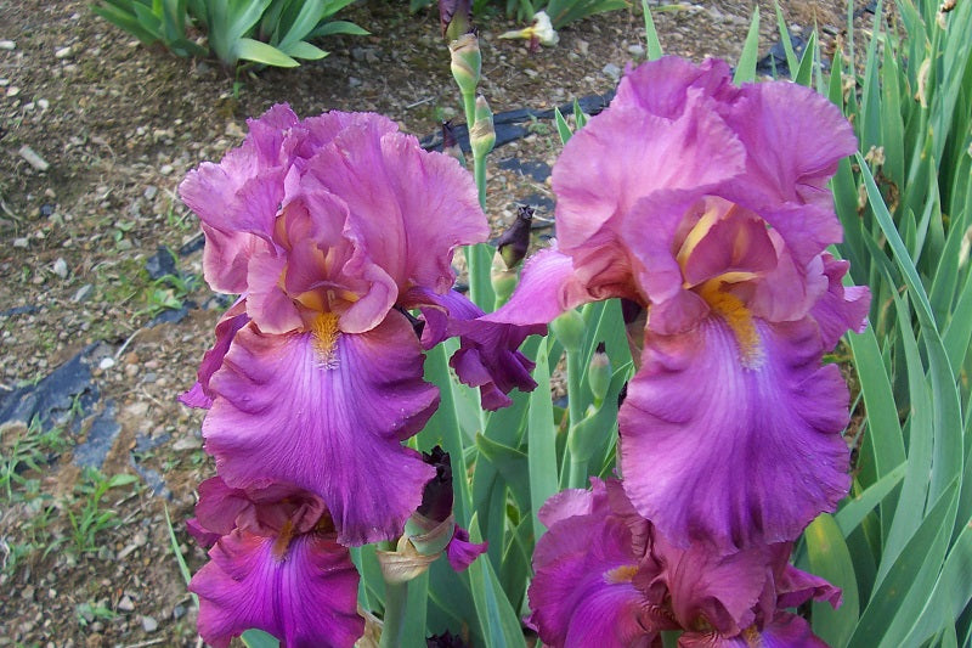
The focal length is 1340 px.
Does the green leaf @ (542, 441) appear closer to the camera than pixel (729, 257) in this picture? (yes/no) no
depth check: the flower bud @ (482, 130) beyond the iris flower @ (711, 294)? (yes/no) yes
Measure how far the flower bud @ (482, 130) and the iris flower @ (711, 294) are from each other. My estimate is 8.2 inches.
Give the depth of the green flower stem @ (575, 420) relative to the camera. Around 19.8 inches.
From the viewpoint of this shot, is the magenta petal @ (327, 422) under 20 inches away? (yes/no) yes
